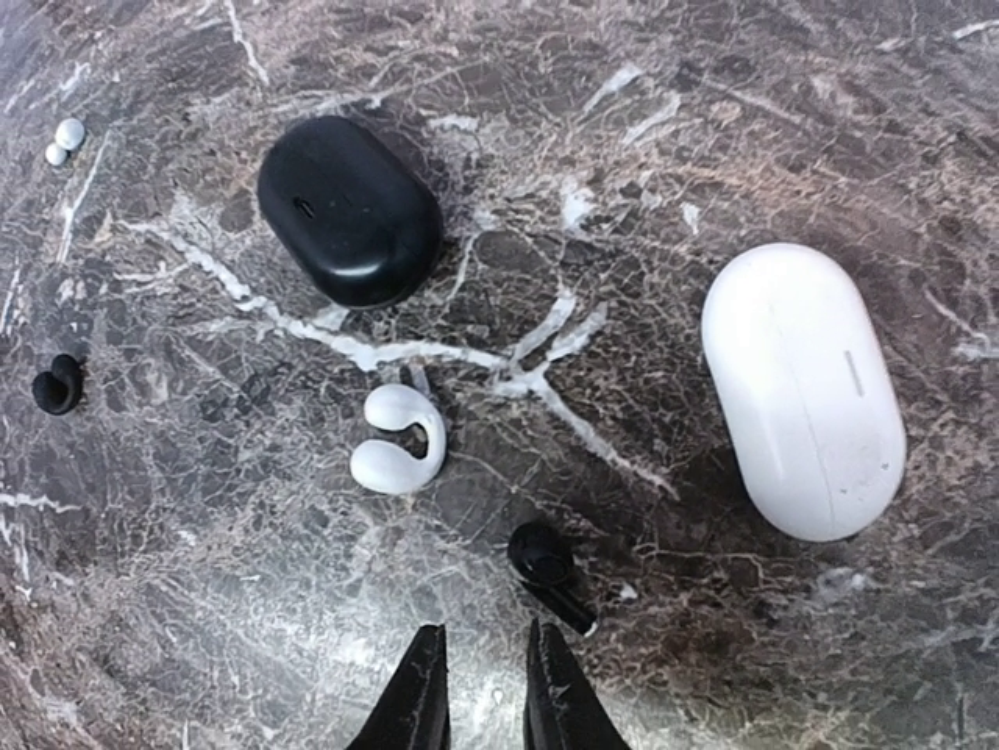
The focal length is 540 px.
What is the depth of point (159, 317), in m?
0.17
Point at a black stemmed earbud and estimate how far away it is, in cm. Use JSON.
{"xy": [539, 553], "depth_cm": 11.7}
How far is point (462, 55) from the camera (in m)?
0.15
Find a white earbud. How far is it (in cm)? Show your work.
Location: (383, 467)
Edges: (389, 493), (414, 389)
Size in pixels = sqrt((414 - 389)**2 + (493 - 389)**2) = 107 px
Real size ~ 2.6 cm
Depth = focal length * real size / size in pixels = 540 * 2.6 / 107 = 13.1 cm
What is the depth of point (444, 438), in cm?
13.3
